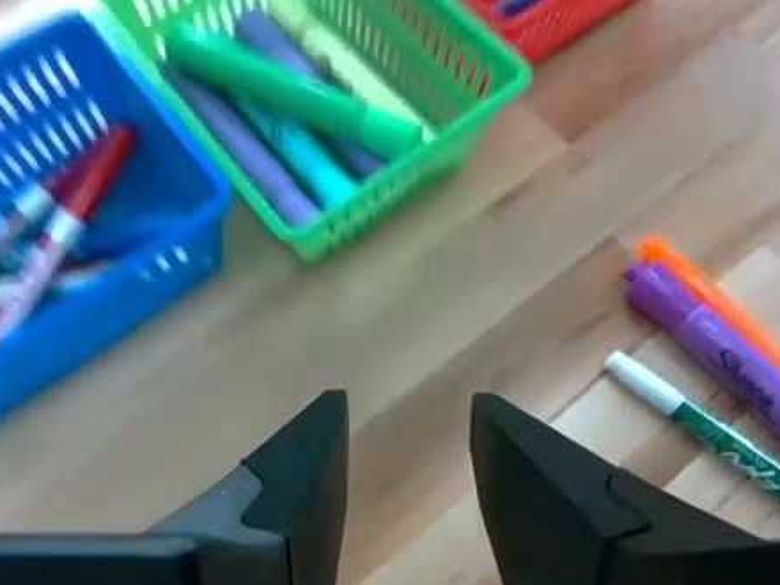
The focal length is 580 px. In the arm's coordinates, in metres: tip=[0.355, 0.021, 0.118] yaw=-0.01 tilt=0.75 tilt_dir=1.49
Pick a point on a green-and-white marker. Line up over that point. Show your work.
Green-and-white marker: at (717, 438)
Spot straight below the gripper: (376, 492)
Offset right in the image ≈ 0.128 m
Offset up in the image ≈ 0.018 m
Image right, in the arm's axes = (cos(yaw), sin(yaw)) = (cos(-0.01), sin(-0.01)) = (1.000, -0.010)
Image up, in the arm's axes = (-sin(yaw), cos(yaw)) = (0.010, 1.000)
Move = offset right × image right + offset up × image up = 0.128 × (1.000, -0.010) + 0.018 × (0.010, 1.000) = (0.128, 0.017) m
Target = tip + move = (0.355, 0.021) + (0.128, 0.017) = (0.483, 0.038) m
Distance to move = √(0.128² + 0.017²) = 0.129 m
Lined up before moving (within 0.02 m)? 0.129 ≥ 0.02, so no
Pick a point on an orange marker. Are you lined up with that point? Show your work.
Orange marker: at (740, 318)
Spot straight below the gripper: (376, 492)
Offset right in the image ≈ 0.145 m
Offset up in the image ≈ 0.065 m
Image right, in the arm's axes = (cos(yaw), sin(yaw)) = (cos(-0.01), sin(-0.01)) = (1.000, -0.010)
Image up, in the arm's axes = (-sin(yaw), cos(yaw)) = (0.010, 1.000)
Move = offset right × image right + offset up × image up = 0.145 × (1.000, -0.010) + 0.065 × (0.010, 1.000) = (0.146, 0.064) m
Target = tip + move = (0.355, 0.021) + (0.146, 0.064) = (0.501, 0.085) m
Distance to move = √(0.146² + 0.064²) = 0.159 m
Lined up (within 0.02 m)? 0.159 ≥ 0.02, so no
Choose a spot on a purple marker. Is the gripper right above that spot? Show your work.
Purple marker: at (763, 405)
Spot straight below the gripper: (376, 492)
Offset right in the image ≈ 0.147 m
Offset up in the image ≈ 0.030 m
Image right, in the arm's axes = (cos(yaw), sin(yaw)) = (cos(-0.01), sin(-0.01)) = (1.000, -0.010)
Image up, in the arm's axes = (-sin(yaw), cos(yaw)) = (0.010, 1.000)
Move = offset right × image right + offset up × image up = 0.147 × (1.000, -0.010) + 0.030 × (0.010, 1.000) = (0.147, 0.029) m
Target = tip + move = (0.355, 0.021) + (0.147, 0.029) = (0.502, 0.050) m
Distance to move = √(0.147² + 0.029²) = 0.150 m
Lined up (within 0.02 m)? 0.150 ≥ 0.02, so no
